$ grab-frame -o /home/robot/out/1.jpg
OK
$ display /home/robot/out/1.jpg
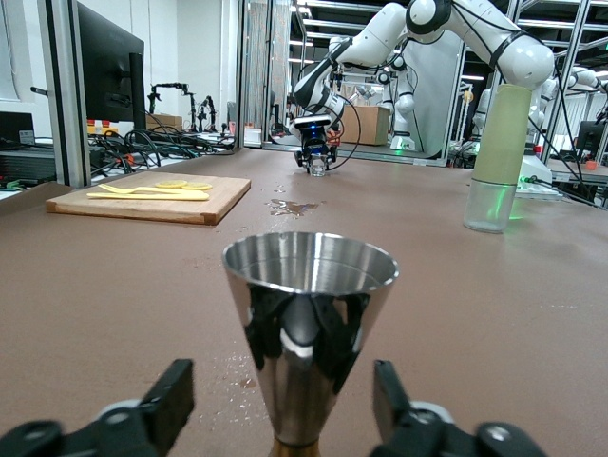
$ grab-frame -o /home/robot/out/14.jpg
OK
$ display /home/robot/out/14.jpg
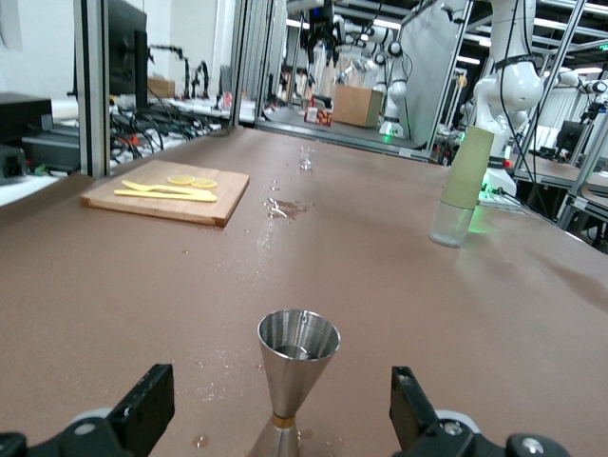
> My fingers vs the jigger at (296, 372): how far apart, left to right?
0.2 inches right
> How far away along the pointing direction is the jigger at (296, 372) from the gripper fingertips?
roughly 1.7 inches
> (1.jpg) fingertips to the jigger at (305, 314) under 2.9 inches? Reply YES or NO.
NO
